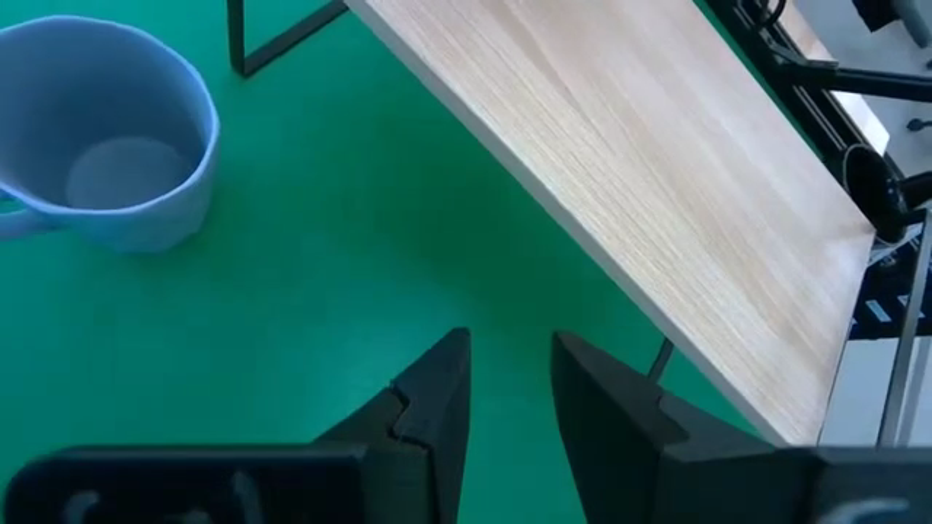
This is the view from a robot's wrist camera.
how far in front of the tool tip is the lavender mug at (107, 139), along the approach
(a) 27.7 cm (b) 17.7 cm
b
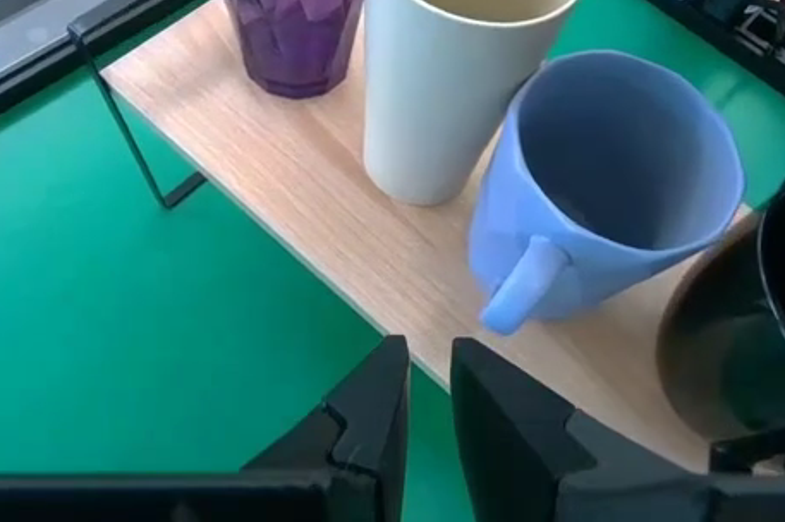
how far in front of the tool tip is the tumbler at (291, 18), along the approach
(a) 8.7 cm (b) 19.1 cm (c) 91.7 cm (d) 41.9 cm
b
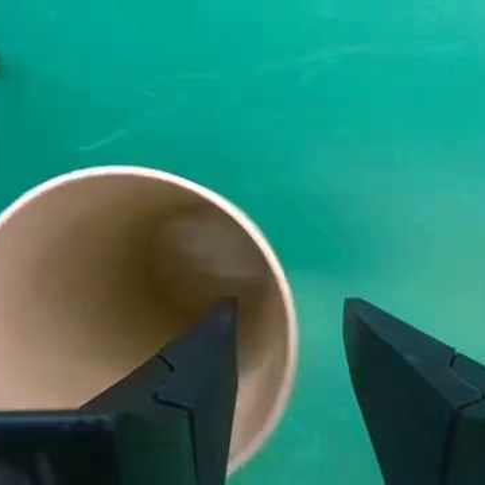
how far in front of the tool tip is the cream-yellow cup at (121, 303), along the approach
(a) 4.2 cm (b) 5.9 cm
b
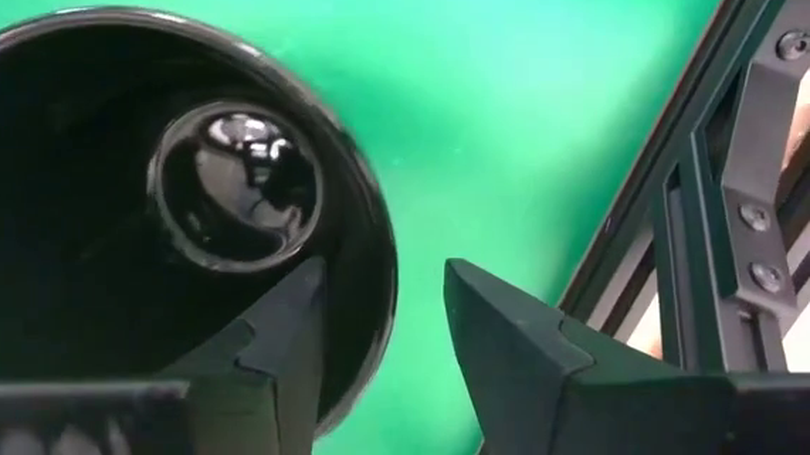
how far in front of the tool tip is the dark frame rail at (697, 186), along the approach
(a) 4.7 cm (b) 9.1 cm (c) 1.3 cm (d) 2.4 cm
a
